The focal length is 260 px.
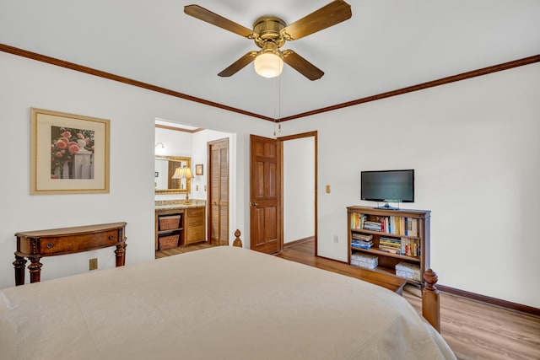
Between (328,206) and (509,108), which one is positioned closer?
(509,108)

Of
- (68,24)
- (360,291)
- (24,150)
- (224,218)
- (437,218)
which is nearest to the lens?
(360,291)

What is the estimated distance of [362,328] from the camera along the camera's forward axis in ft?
3.43

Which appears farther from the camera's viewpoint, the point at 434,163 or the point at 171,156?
the point at 171,156

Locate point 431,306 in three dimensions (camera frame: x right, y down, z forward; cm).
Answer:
(95, 74, 152)

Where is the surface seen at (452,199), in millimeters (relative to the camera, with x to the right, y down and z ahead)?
(2078, 221, 2957)

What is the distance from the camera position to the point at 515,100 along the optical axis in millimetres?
2623

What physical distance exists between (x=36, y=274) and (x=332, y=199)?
3.53m

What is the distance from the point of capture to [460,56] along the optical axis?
250 centimetres

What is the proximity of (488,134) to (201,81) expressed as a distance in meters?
3.23

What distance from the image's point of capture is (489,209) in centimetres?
272

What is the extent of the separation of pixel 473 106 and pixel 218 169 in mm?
3909

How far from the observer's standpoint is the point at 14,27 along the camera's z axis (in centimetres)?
203

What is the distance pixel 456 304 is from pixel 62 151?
14.2 feet

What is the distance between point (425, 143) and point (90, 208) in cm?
389

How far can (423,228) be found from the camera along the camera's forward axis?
2.87 m

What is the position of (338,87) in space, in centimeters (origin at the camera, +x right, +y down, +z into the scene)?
(87, -117, 328)

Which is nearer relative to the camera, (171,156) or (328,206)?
(328,206)

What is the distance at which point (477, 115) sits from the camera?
2832 mm

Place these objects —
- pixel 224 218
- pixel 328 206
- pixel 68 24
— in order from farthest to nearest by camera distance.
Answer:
pixel 224 218 → pixel 328 206 → pixel 68 24

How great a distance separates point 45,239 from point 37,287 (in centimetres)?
107

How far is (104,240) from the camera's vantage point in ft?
8.39

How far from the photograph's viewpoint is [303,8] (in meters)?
1.82
